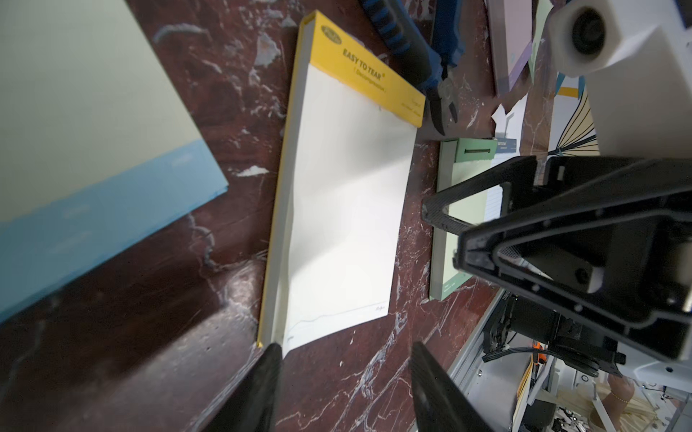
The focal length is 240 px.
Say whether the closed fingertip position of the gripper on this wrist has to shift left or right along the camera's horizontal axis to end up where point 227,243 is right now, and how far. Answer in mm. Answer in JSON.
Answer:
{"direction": "left", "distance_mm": 52}

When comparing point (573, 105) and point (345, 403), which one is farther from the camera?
point (573, 105)

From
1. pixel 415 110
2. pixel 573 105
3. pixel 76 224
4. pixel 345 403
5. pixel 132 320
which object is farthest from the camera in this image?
pixel 573 105

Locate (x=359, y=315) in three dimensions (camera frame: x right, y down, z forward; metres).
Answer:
(0.010, 0.061, 0.159)

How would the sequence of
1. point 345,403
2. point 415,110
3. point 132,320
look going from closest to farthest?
point 132,320
point 415,110
point 345,403

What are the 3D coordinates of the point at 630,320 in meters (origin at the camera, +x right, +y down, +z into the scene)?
(0.106, 0.037, 0.089)

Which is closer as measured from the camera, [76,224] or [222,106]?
[76,224]

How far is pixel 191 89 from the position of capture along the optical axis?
9.0 cm

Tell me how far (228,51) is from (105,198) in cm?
6.7

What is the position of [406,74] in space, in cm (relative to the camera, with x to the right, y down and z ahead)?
(4.1, -8.9, 16.3)

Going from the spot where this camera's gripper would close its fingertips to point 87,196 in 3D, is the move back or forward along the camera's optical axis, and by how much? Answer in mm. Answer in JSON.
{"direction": "back", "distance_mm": 29}

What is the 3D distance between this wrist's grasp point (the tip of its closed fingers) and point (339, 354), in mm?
83

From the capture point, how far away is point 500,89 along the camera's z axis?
276 millimetres

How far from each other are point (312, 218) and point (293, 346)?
64mm

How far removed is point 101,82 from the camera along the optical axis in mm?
65

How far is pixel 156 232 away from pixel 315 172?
0.222 feet

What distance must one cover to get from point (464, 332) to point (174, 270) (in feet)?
1.186

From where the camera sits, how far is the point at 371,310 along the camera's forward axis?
0.166m

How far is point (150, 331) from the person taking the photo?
0.307 ft

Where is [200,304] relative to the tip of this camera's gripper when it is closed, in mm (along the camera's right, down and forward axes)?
(-62, -15, 9)

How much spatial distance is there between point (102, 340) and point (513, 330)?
548 mm

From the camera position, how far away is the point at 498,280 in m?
0.102

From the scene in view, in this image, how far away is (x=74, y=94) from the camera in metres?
0.062

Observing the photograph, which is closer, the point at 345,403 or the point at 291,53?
the point at 291,53

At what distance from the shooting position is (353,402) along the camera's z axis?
0.617 ft

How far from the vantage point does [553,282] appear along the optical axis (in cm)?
9.9

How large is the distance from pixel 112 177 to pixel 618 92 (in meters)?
0.204
